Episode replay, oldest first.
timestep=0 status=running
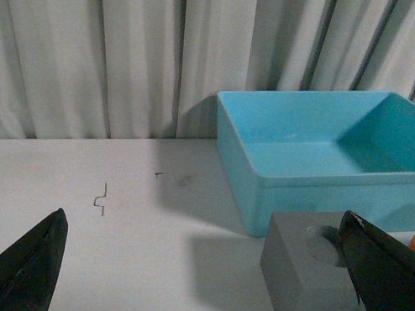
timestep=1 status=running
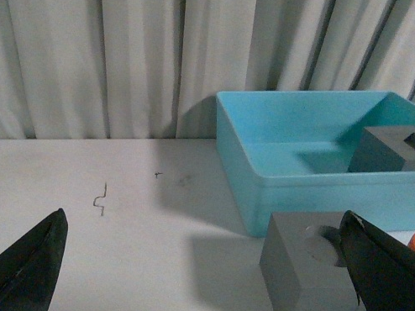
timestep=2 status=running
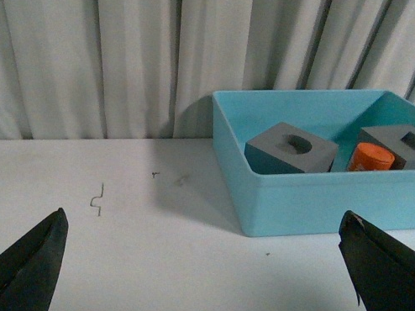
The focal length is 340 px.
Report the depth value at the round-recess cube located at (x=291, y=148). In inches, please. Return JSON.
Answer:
{"value_in": 18.1}
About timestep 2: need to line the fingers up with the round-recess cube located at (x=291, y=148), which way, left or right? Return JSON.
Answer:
{"value": "right"}
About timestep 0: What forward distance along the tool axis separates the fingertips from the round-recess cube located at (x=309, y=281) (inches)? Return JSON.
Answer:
{"value_in": 4.0}
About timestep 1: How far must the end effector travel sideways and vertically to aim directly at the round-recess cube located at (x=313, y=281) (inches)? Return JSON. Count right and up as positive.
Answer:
{"right_in": 4.4, "up_in": -6.5}
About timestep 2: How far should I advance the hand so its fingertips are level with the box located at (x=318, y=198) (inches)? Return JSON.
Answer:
{"value_in": 8.8}
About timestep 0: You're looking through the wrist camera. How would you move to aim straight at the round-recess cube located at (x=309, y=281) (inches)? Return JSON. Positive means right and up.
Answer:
{"right_in": 4.3, "up_in": -6.5}
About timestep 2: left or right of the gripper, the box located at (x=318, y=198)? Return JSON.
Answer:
{"value": "right"}
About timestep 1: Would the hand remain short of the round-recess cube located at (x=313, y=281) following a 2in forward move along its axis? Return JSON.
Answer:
{"value": true}
